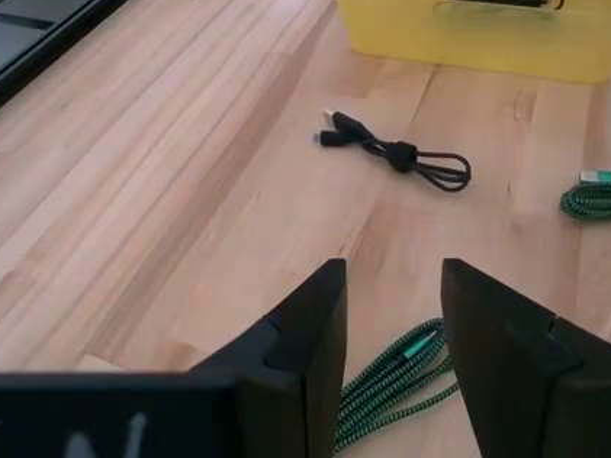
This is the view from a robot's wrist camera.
Along the gripper frame's vertical axis, how far is the yellow bin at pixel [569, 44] from where the gripper points? (in mm) A rough figure will do.

Nudge it 46 millimetres up.

Is the yellow bin still farther away than 190 millimetres along the line the tool tip is pointing? Return a boolean.

true

For alignment with the yellow bin, would you move the gripper left or right?

Right, I think.

